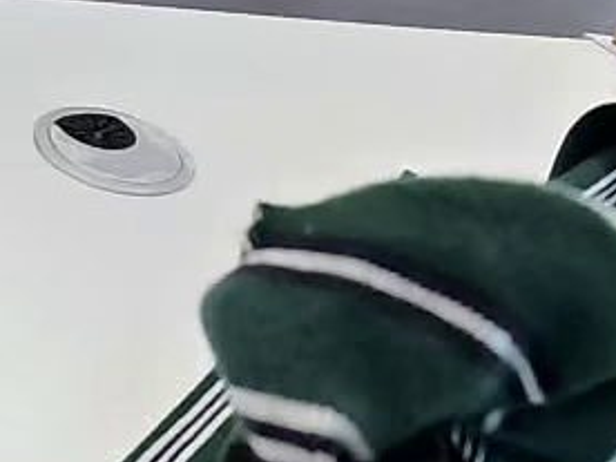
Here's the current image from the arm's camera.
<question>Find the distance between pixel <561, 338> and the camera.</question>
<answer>7.0 centimeters</answer>
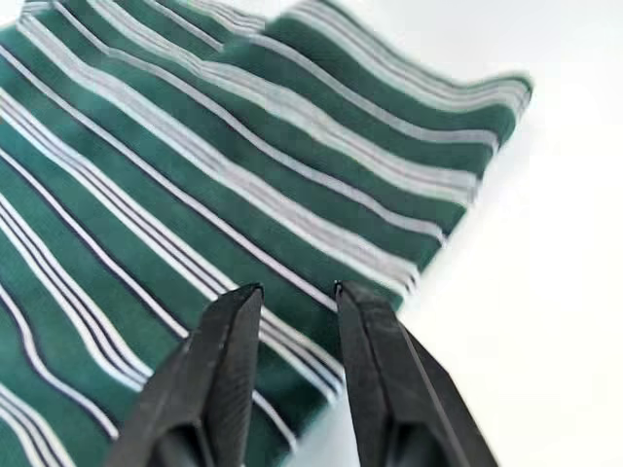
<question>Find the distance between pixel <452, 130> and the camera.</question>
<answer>12.4 centimeters</answer>
